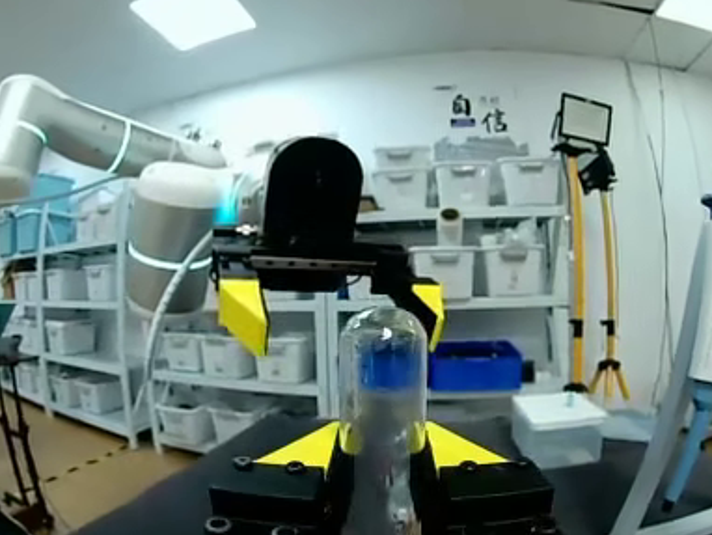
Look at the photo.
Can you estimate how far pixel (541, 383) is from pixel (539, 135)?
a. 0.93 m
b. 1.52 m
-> b.
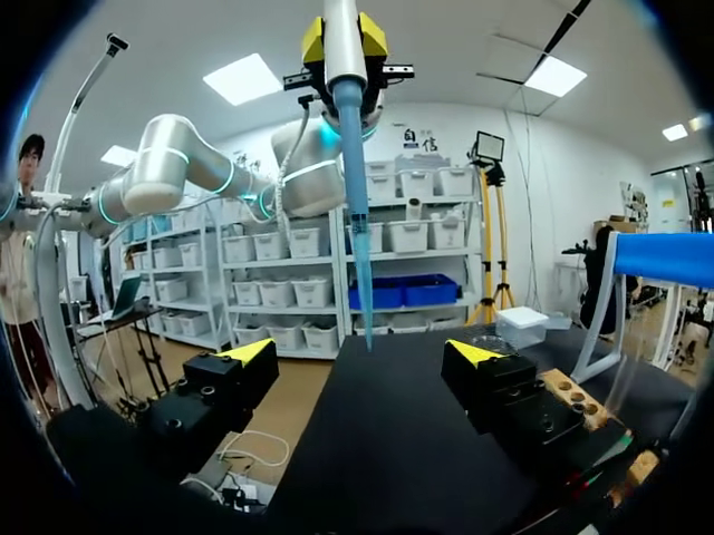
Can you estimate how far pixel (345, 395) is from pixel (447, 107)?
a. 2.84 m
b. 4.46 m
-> a.
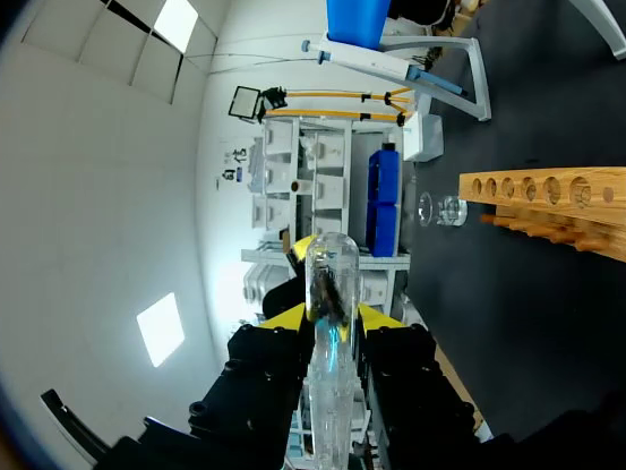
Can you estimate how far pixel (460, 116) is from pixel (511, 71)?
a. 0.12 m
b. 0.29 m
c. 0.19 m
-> c.
